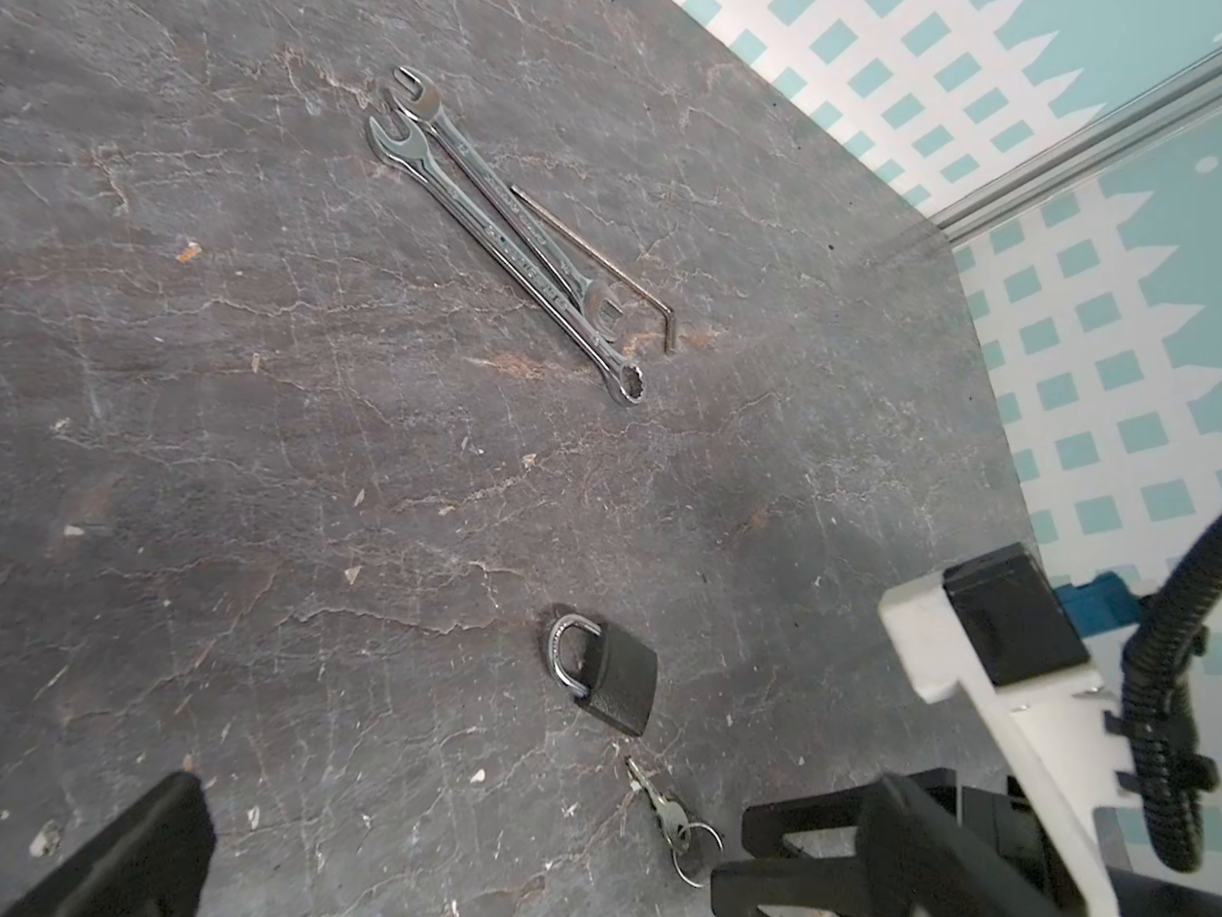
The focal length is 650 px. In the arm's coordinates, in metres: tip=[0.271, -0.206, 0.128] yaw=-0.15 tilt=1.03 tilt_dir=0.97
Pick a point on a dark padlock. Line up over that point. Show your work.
Dark padlock: pixel (612, 686)
Where the gripper would land: (270, 789)
Gap right in the image ~ 0.122 m
Gap up in the image ~ 0.030 m
Image right, in the arm's axes = (cos(yaw), sin(yaw)) = (cos(-0.15), sin(-0.15)) = (0.989, -0.149)
Image up, in the arm's axes = (-sin(yaw), cos(yaw)) = (0.149, 0.989)
Move = gap right * image right + gap up * image up = 0.122 * (0.989, -0.149) + 0.030 * (0.149, 0.989) = (0.125, 0.011) m
New position = tip + move = (0.271, -0.206) + (0.125, 0.011) = (0.396, -0.195) m
Length of the move = sqrt(0.125**2 + 0.011**2) = 0.125 m
Lined up before the move (within 0.02 m)? 0.125 >= 0.02, so no
